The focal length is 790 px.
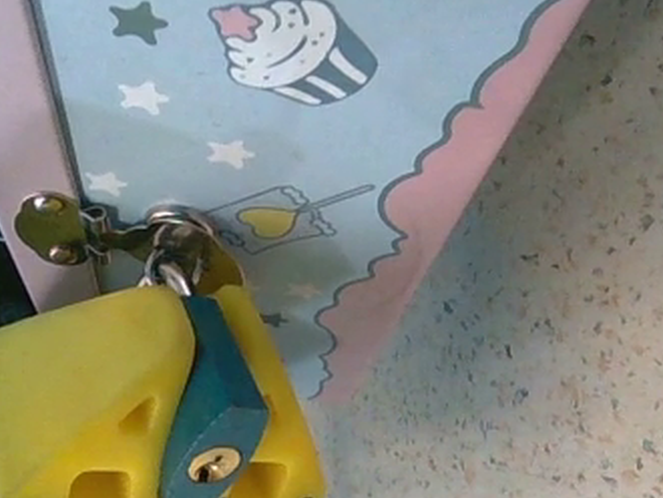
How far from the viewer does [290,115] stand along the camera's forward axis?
117mm

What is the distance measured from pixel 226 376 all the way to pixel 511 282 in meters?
0.119

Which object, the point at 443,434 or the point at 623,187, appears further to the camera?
the point at 443,434

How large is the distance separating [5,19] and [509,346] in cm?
15.4

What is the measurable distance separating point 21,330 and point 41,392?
0.047 ft

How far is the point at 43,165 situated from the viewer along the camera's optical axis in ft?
0.386

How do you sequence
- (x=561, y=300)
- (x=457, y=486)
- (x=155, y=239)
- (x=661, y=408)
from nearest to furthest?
(x=155, y=239)
(x=661, y=408)
(x=561, y=300)
(x=457, y=486)

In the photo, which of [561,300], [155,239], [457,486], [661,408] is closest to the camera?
[155,239]

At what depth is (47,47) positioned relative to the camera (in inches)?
4.02

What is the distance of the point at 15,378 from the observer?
0.356 feet

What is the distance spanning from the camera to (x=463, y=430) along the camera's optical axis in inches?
9.20

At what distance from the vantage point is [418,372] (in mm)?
255

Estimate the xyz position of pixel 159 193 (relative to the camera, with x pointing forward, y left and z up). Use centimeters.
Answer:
(12.7, 2.8, 0.9)

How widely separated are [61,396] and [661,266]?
12.1 cm

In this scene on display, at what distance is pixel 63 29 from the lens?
3.96 inches

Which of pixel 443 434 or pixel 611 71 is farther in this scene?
pixel 443 434

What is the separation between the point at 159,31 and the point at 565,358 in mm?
130

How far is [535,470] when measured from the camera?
20.4 cm

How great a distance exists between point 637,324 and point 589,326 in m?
0.014

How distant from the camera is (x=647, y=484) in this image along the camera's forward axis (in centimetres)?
17.1

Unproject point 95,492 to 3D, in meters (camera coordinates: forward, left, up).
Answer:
(0.105, 0.033, -0.034)

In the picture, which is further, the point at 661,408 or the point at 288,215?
the point at 661,408

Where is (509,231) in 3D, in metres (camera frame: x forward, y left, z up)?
(0.211, -0.045, 0.004)
